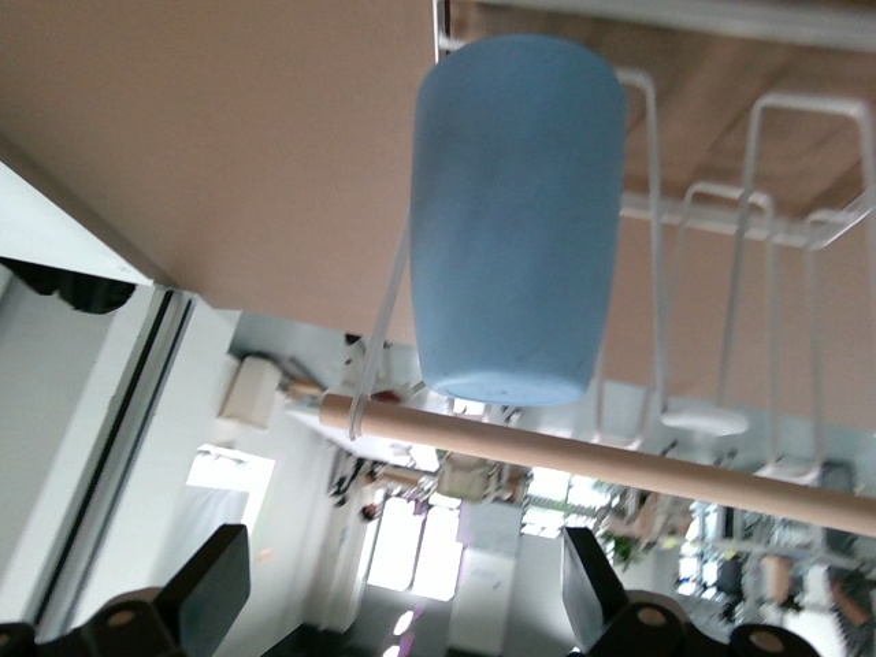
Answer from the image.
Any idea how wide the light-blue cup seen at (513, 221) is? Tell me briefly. It's about 7.3 centimeters across.
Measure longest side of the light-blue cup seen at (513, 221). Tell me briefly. 12.3 centimeters.
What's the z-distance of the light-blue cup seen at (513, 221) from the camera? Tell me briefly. About 16.7 centimeters.
